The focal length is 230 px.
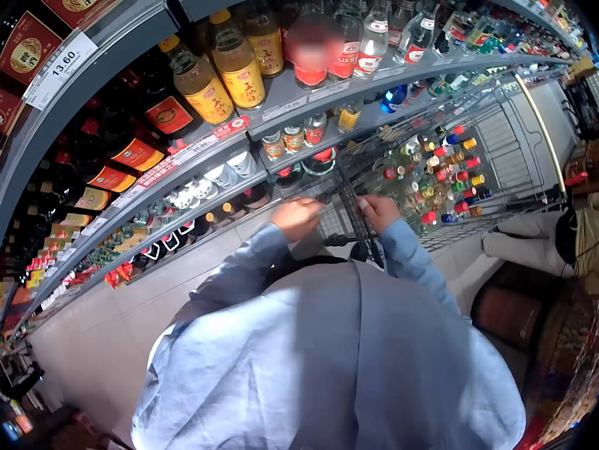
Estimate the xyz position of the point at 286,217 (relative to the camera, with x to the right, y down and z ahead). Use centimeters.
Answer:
(-2.4, -1.4, 43.1)

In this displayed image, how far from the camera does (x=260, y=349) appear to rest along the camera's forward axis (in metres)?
0.174

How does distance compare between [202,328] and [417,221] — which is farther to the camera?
[417,221]

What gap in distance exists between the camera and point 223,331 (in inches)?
7.23

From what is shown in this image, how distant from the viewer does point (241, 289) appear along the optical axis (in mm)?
393

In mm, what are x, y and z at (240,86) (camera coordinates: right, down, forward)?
(-105, -252, 355)

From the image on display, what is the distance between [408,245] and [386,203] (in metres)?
0.086

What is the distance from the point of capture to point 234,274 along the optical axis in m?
0.387

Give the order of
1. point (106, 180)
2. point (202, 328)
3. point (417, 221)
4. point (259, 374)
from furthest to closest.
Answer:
point (417, 221) > point (106, 180) > point (202, 328) > point (259, 374)

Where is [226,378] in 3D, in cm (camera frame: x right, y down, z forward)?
(-5.8, 12.5, 15.0)

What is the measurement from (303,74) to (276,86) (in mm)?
82

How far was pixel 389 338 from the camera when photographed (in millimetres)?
188

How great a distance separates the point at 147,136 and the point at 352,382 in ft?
1.743

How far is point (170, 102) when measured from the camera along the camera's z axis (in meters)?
0.326

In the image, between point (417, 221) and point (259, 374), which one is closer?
point (259, 374)

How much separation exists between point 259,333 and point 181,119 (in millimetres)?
427

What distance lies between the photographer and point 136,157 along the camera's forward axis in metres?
0.363

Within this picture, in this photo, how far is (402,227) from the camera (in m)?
0.388

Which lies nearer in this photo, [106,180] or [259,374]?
[259,374]

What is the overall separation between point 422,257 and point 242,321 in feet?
1.070

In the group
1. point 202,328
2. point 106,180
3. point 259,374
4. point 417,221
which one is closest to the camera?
point 259,374

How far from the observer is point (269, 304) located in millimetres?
204

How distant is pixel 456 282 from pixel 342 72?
1526mm
